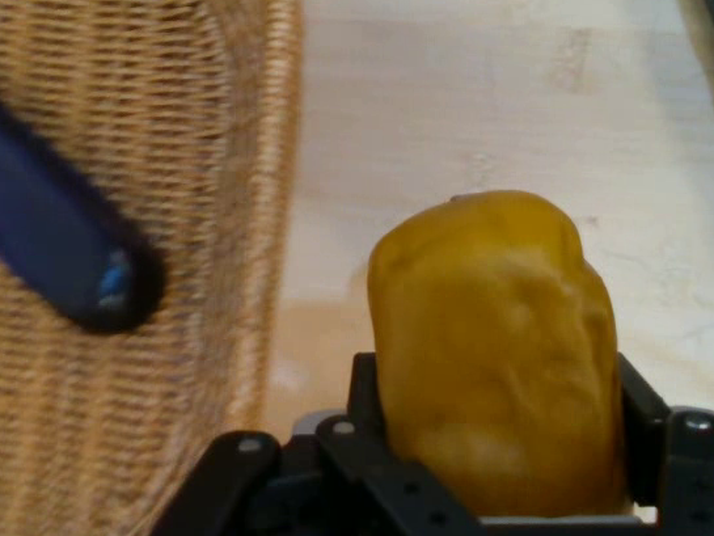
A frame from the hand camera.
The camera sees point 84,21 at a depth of 32.9 cm.
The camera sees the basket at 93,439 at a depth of 31.5 cm.
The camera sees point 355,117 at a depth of 32.0 cm.
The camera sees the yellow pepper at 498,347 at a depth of 14.7 cm.
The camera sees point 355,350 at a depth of 31.4 cm.
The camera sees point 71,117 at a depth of 32.7 cm.
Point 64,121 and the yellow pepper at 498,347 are 24.5 cm apart.
